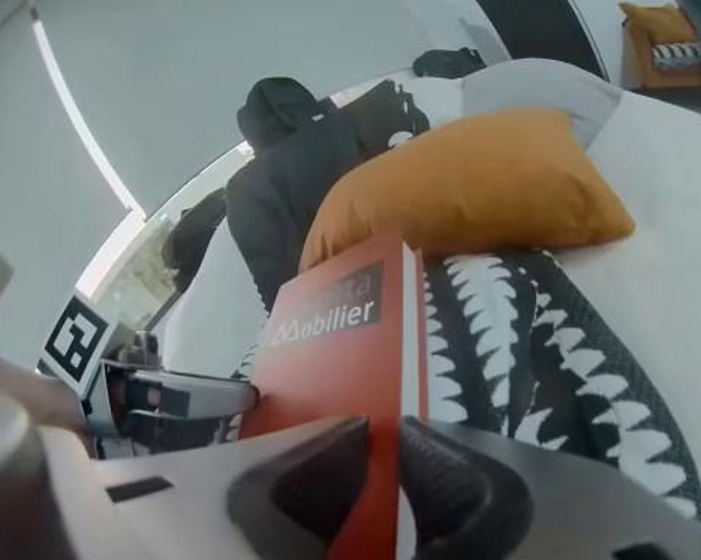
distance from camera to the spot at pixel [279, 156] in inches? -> about 18.0 inches
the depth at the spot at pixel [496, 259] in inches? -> about 6.4 inches
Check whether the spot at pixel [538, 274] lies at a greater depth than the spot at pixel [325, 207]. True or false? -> false
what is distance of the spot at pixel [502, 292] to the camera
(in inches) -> about 5.5 inches
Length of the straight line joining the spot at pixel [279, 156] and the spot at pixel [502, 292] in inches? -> about 19.4 inches
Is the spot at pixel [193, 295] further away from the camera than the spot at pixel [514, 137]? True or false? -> true
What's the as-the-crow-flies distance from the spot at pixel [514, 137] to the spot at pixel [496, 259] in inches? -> about 4.0 inches
